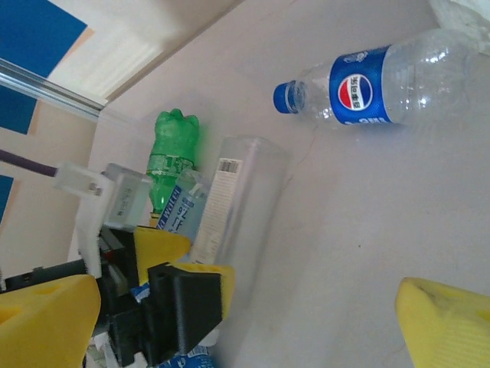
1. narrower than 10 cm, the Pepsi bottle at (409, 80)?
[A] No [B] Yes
[B]
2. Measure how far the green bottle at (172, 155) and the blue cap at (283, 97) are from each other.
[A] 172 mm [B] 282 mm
[A]
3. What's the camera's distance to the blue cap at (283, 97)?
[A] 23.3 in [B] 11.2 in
[B]
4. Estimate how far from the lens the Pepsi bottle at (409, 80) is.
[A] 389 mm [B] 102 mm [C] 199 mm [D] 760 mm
[C]
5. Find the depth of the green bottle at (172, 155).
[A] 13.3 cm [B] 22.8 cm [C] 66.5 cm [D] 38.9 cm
[D]
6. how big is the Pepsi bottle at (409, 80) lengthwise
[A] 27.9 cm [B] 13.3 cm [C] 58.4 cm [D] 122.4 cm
[B]
